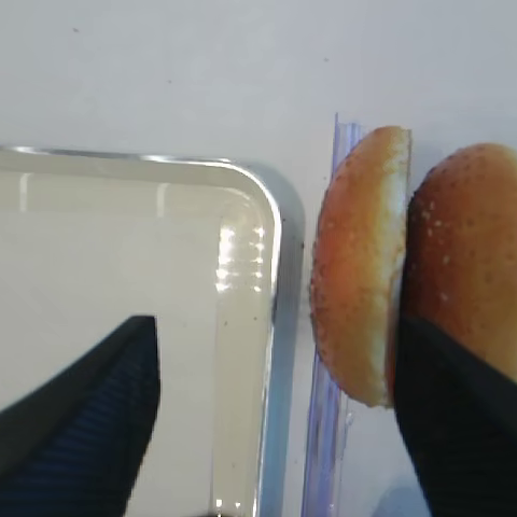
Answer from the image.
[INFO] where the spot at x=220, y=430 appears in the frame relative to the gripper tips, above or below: below
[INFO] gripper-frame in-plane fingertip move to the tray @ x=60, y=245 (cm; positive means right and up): -11, -3
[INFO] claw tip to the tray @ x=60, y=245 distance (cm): 18
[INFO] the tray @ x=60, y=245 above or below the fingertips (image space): above
